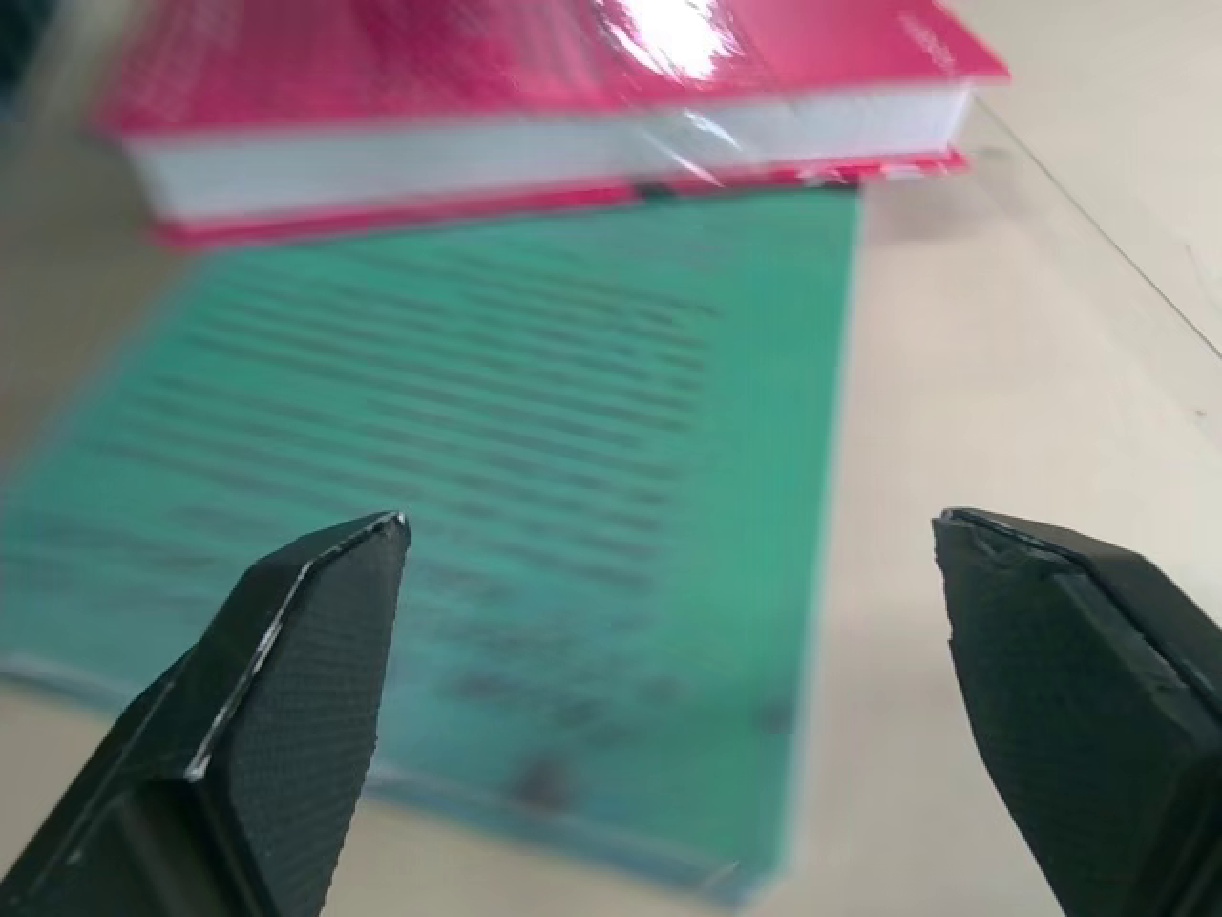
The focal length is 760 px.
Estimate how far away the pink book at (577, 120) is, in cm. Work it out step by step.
Physical size ≈ 22.8 cm
Endpoints: (104, 120), (961, 120)
Apparent size = 961 − 104 = 857 px
Distance = focal length × physical size ÷ apparent size = 760 × 22.8 ÷ 857 = 20.2 cm
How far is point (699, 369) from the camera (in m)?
0.17
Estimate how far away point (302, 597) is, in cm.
7.2
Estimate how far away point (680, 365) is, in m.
0.17
